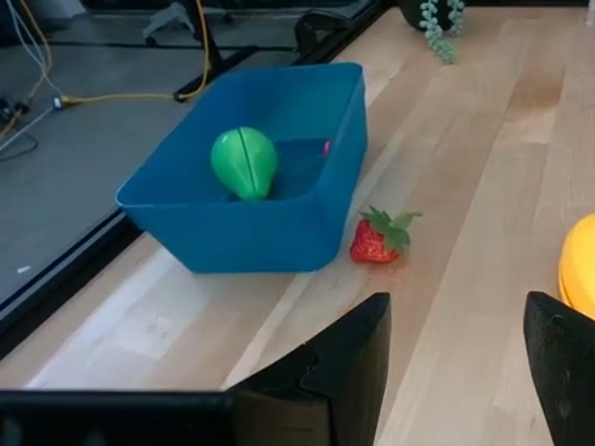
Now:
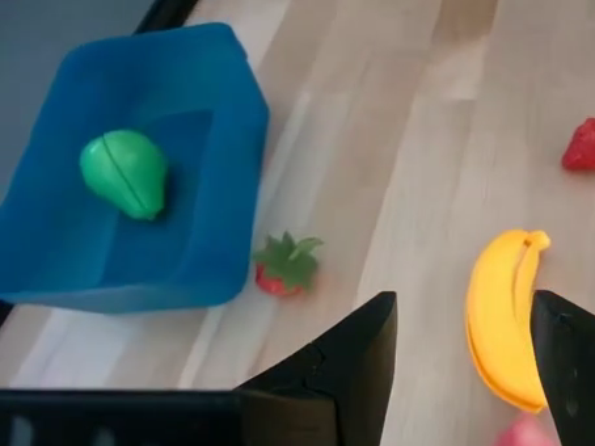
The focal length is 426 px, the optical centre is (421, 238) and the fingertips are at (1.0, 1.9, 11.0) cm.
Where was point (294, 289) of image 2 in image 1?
[389, 254]
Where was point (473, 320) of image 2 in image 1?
[568, 278]
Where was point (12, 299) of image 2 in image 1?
[140, 220]
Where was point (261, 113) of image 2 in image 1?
[365, 137]
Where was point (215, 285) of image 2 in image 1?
[309, 251]
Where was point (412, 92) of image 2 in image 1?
[491, 137]
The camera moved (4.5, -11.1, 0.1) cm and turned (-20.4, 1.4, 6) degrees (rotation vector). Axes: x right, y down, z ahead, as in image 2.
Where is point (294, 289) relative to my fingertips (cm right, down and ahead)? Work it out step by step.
In image 1: (389, 254)
Lens distortion: small
Corrected for the turn = (389, 254) rotated by (20.4, -1.4, -6) degrees = (370, 102)
Disparity in y = 102 − 289 = -187 px
Pixels from centre = 102 − 238 = -136 px
Depth = (focal length × move down − pixels from centre × move ahead) / disparity = (426 × (-11.1) − (-136) × 0.1) / (-187) = (-4728.6 − (-13.6)) / (-187) = -4715 / (-187) = 25.2 cm
Right of the camera = (x − centre x) × depth / focal length = (294 − 421) × 25.2 / 426 = -7.5 cm
Down from the camera = (y − centre y) × depth / focal length = (289 − 238) × 25.2 / 426 = 3.0 cm
Offset = (right, down, depth) − fingertips = (-7.5, 3.0, 25.2) − (1.0, 1.9, 11.0) = (-8.5, 1.1, 14.2) cm
Is that point where the fingertips would close? no
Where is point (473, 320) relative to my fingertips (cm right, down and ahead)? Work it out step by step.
In image 1: (568, 278)
Lens distortion: small
Corrected for the turn = (568, 278) rotated by (20.4, -1.4, -6) degrees = (557, 108)
Disparity in y = 108 − 320 = -212 px
Pixels from centre = 108 − 238 = -130 px
Depth = (focal length × move down − pixels from centre × move ahead) / disparity = (426 × (-11.1) − (-130) × 0.1) / (-212) = (-4728.6 − (-13)) / (-212) = -4715.6 / (-212) = 22.2 cm
Right of the camera = (x − centre x) × depth / focal length = (473 − 421) × 22.2 / 426 = 2.7 cm
Down from the camera = (y − centre y) × depth / focal length = (320 − 238) × 22.2 / 426 = 4.3 cm
Offset = (right, down, depth) − fingertips = (2.7, 4.3, 22.2) − (1.0, 1.9, 11.0) = (1.7, 2.4, 11.2) cm
Is that point where the fingertips would close? no
